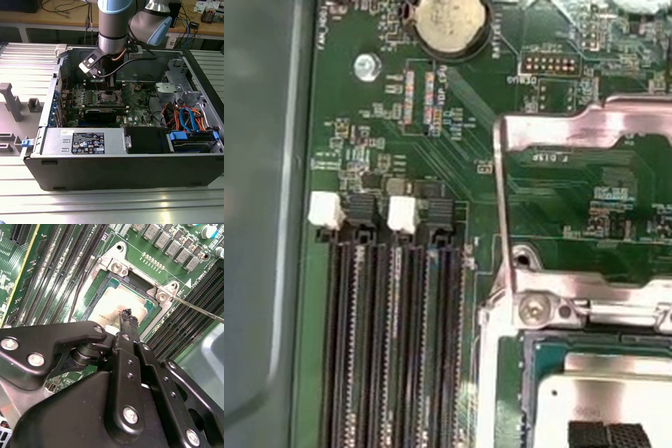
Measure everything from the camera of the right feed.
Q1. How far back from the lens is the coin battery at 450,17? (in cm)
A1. I'd say 17.5 cm.

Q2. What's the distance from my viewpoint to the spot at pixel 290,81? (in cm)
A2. I'd say 18.4 cm.

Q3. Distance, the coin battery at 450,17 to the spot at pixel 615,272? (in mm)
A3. My estimate is 83 mm.

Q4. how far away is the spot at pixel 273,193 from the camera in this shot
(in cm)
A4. Approximately 18.2 cm.

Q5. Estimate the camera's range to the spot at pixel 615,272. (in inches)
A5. Around 6.9 in.

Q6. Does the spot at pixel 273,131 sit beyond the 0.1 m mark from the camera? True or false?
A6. True.

